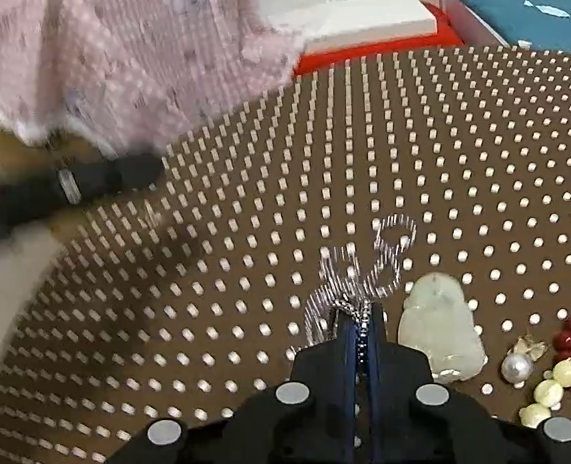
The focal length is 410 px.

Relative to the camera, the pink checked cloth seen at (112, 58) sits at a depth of 59.0 cm.
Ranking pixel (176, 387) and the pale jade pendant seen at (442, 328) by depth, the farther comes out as pixel (176, 387).
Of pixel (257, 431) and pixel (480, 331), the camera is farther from pixel (480, 331).
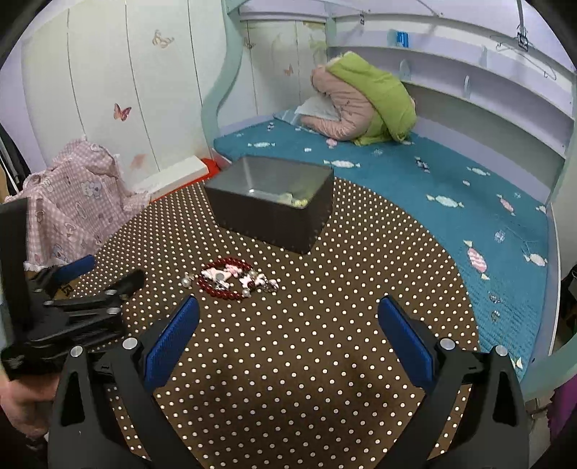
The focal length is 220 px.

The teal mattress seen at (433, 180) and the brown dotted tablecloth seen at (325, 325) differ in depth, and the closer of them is the brown dotted tablecloth.
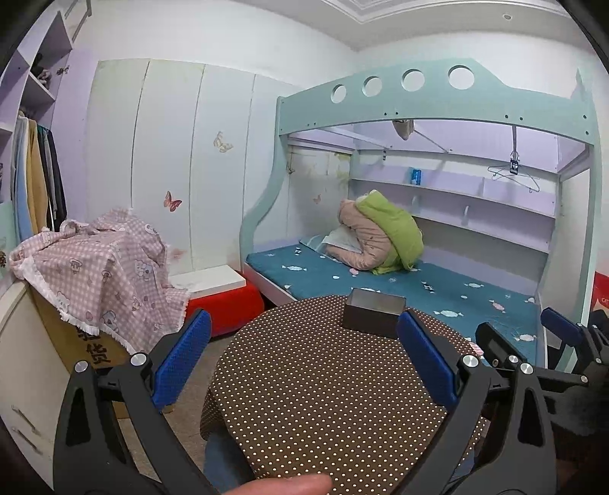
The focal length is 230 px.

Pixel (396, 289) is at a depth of 133.3 cm.
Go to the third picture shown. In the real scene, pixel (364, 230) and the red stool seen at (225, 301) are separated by 103.6 cm, point to point.
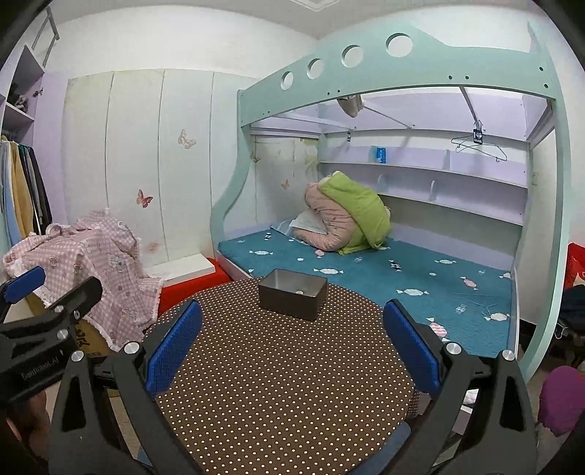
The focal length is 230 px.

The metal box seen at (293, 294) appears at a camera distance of 47.9 cm.
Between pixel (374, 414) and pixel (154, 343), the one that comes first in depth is pixel (154, 343).
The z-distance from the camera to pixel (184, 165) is 144.3 cm.
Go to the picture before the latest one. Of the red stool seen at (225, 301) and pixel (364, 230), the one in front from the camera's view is the red stool seen at (225, 301).
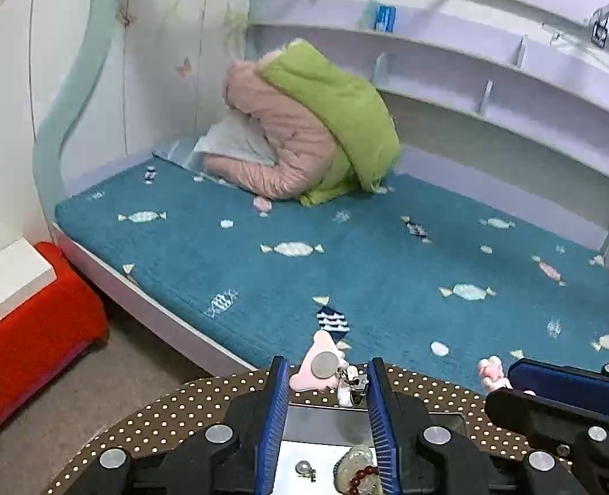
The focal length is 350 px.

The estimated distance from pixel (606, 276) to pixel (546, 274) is 37.1 cm.
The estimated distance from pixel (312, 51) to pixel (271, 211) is 61.5 cm.
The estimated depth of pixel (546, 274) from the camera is 100.9 cm.
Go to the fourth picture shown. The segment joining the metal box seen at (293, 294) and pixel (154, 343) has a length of 42.0 cm.
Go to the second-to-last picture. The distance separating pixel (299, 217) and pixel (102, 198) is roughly 149.8 cm.
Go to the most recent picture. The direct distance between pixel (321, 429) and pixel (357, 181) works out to 114.1 cm.
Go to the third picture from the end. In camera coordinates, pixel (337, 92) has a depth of 117.4 cm.
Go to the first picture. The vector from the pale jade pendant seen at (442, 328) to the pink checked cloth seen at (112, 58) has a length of 65.0 cm.
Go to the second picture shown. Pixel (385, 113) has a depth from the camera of 100.0 cm.
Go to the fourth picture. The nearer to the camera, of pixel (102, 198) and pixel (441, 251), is pixel (102, 198).
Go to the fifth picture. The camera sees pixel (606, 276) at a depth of 102.1 cm.
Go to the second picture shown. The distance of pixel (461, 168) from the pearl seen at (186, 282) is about 136.0 cm.
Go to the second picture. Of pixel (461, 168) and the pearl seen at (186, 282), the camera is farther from pixel (461, 168).
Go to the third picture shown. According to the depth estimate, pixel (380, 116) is 95.9 cm from the camera.
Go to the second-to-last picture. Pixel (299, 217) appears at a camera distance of 178.7 cm.
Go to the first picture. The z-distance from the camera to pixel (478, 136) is 20.6 cm.
